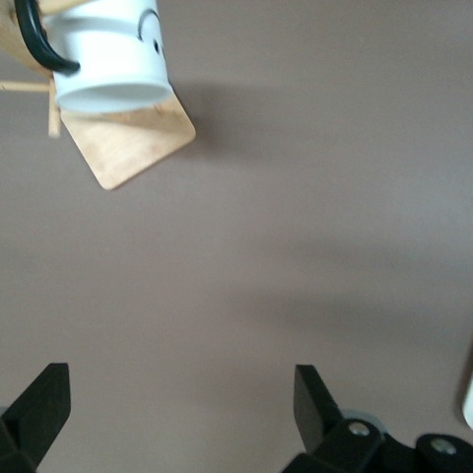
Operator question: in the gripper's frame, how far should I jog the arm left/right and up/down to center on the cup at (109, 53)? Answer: Move 5.8 cm to the left and 18.5 cm up.
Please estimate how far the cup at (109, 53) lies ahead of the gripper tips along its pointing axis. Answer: Around 12.1 cm to go.
